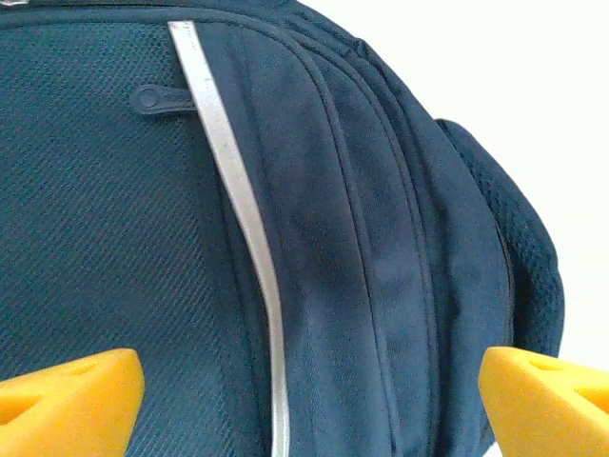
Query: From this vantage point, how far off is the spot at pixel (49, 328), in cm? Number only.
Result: 11.2
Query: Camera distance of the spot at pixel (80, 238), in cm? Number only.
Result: 11.6
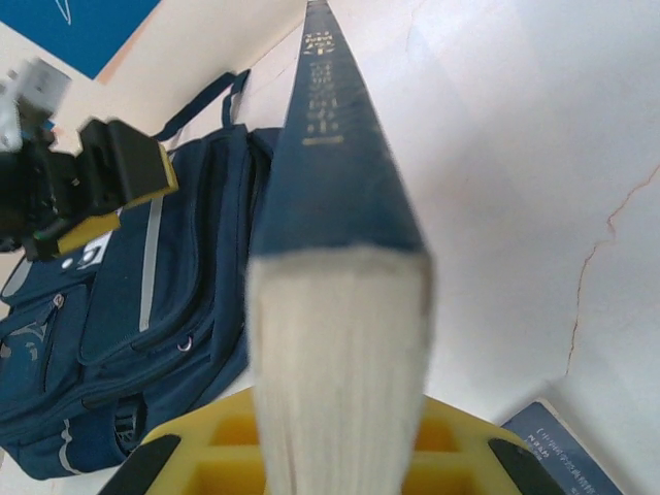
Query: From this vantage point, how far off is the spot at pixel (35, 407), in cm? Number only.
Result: 38.4
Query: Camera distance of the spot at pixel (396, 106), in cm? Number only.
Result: 35.6
